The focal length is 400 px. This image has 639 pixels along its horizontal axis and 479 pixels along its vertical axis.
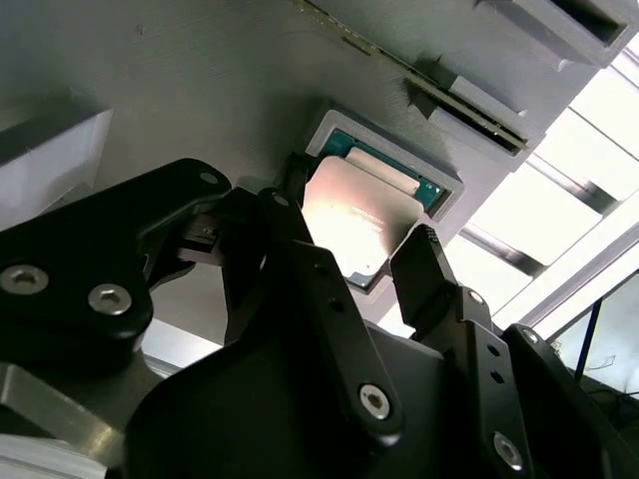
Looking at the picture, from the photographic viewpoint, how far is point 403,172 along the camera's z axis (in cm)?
14.0

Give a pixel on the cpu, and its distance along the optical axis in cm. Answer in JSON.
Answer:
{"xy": [361, 229], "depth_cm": 14.9}

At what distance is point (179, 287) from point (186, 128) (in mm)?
78

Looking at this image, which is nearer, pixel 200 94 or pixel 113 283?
pixel 113 283

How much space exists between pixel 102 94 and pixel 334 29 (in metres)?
0.09

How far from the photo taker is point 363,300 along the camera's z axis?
6.73 inches

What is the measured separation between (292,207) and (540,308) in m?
0.15

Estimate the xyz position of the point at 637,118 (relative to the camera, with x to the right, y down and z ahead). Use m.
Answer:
(0.120, -0.045, 0.147)

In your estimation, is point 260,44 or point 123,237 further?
point 260,44

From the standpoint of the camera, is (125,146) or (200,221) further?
(125,146)

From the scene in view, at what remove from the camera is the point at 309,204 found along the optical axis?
144 millimetres

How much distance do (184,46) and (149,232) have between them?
0.254 feet

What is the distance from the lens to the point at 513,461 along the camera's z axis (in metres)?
0.07

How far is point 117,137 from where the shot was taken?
0.482ft

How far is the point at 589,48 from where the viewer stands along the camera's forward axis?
0.350 feet

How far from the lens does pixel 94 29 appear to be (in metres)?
0.13

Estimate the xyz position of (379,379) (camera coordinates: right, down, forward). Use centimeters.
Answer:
(1.1, 2.5, 6.9)

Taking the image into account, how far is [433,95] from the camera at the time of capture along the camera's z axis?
12.3cm
